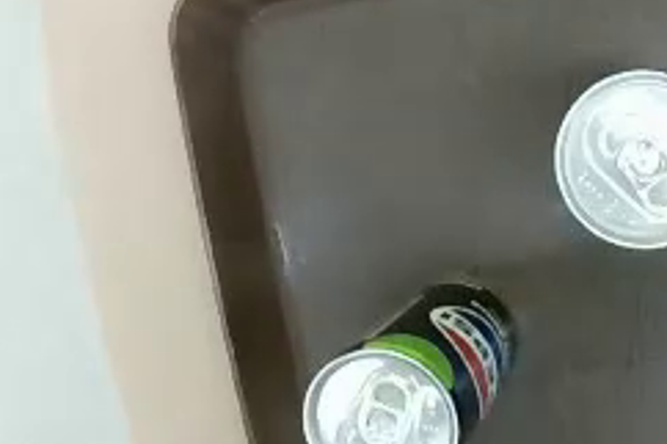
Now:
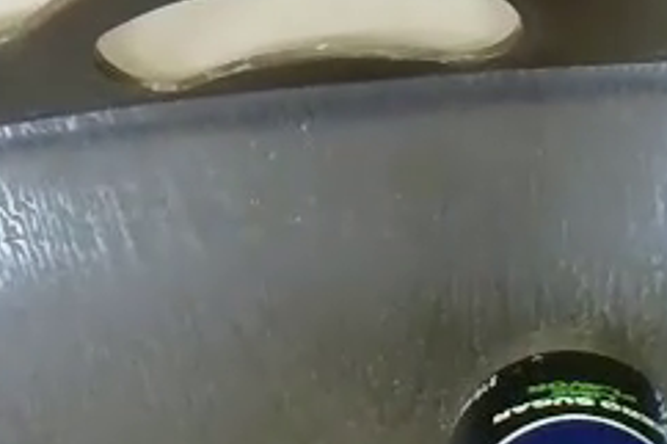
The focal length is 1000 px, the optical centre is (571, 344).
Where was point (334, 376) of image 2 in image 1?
[519, 109]
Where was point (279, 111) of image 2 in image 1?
out of view
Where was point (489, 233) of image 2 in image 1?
[598, 24]
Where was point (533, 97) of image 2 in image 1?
out of view
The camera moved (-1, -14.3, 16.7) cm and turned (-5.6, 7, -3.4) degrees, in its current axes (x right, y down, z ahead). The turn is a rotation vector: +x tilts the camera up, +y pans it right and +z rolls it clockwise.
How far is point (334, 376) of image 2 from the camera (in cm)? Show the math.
Match in image 1: (519, 109)
Lens distortion: small
Corrected for the turn = (519, 109) rotated by (5.6, -7, 3.4) degrees = (409, -7)
Parallax in y = -7 - 376 = -383 px
Pixels from centre = -7 - 344 = -351 px
Depth = (focal length * move down - pixels from centre * move ahead) / parallax = (1000 * (-14.3) - (-351) * 16.7) / (-383) = (-14300 - (-5861.7)) / (-383) = -8438.3 / (-383) = 22.0 cm
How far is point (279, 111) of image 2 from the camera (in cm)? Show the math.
Match in image 1: out of view, so can't triangulate
Depth by eye: about 19.7 cm
